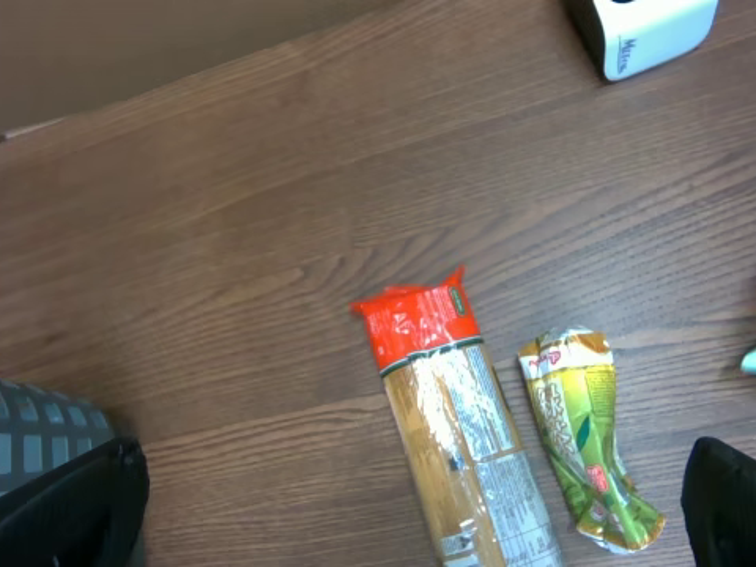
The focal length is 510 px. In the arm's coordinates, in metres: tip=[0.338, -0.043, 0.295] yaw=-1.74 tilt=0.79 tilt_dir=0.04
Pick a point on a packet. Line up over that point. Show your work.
Packet: at (479, 496)
Spot straight below the gripper: (488, 454)
Gap right in the picture ≈ -0.008 m
Gap up in the picture ≈ -0.027 m
Picture right, in the arm's axes = (cos(yaw), sin(yaw)) = (cos(-1.74), sin(-1.74)) = (-0.168, -0.986)
Picture up, in the arm's axes = (-sin(yaw), cos(yaw)) = (0.986, -0.168)
Move = gap right × picture right + gap up × picture up = -0.008 × (-0.168, -0.986) + (-0.027) × (0.986, -0.168) = (-0.025, 0.012) m
Target = tip + move = (0.338, -0.043) + (-0.025, 0.012) = (0.313, -0.031) m
Length of the move = √((-0.025)² + 0.012²) = 0.028 m
Lined up before the move (within 0.02 m)? 0.028 ≥ 0.02, so no
